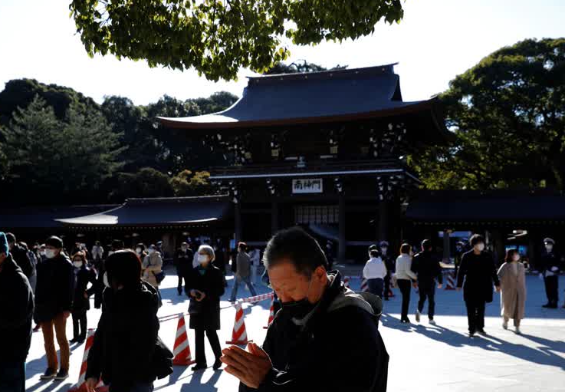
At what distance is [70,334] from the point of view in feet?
32.0

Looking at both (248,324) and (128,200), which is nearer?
(248,324)

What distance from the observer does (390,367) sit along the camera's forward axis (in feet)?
22.7

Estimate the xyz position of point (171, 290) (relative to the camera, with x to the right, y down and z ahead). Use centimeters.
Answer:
(-376, 320, 1831)

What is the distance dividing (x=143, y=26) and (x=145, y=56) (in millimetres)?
353

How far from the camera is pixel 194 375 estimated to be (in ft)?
22.1

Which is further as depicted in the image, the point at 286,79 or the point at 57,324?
the point at 286,79

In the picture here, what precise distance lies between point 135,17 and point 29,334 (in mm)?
3489

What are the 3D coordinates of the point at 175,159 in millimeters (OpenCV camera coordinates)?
(-10011, -3362, 51453)

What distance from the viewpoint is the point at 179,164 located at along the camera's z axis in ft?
169

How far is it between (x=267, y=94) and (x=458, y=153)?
1174 cm

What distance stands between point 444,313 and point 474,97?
1965cm

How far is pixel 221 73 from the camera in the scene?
6.82 m

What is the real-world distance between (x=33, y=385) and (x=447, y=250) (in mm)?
32785

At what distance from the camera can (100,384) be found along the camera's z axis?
20.2 ft

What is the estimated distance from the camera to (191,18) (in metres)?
6.53

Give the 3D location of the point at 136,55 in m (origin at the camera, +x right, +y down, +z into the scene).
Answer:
(-1.62, -1.56, 6.14)

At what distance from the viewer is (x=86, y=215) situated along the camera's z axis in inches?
1271

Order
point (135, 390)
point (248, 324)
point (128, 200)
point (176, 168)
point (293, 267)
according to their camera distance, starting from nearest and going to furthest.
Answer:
point (293, 267) → point (135, 390) → point (248, 324) → point (128, 200) → point (176, 168)

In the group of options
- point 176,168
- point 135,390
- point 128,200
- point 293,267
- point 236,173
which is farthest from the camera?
point 176,168

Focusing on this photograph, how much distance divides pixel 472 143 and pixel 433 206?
20.2 ft

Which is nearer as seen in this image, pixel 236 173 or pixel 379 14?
pixel 379 14

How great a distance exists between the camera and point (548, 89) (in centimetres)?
2735
